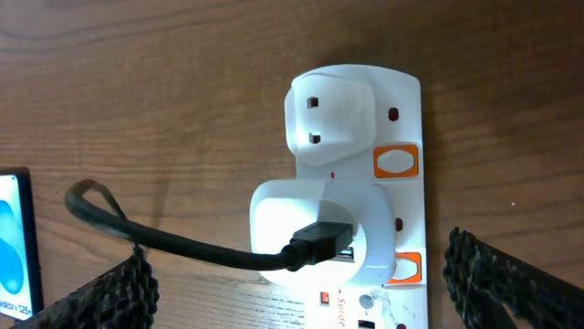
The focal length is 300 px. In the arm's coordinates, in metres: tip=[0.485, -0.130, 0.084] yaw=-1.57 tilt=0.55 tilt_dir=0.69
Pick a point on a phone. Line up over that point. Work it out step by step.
Phone: at (21, 291)
Going straight down, the gripper lands at: (288, 271)
Offset right in the image ≈ -0.341 m
Offset up in the image ≈ -0.106 m
Image right, in the arm's axes = (cos(yaw), sin(yaw)) = (cos(-1.57), sin(-1.57)) = (0.001, -1.000)
Image up, in the arm's axes = (-sin(yaw), cos(yaw)) = (1.000, 0.001)
Move = offset right × image right + offset up × image up = -0.341 × (0.001, -1.000) + (-0.106) × (1.000, 0.001) = (-0.106, 0.341) m
Goal = tip + move = (0.485, -0.130) + (-0.106, 0.341) = (0.379, 0.211) m
Distance to move = √((-0.106)² + 0.341²) = 0.357 m
Lined up before moving (within 0.02 m)? 0.357 ≥ 0.02, so no
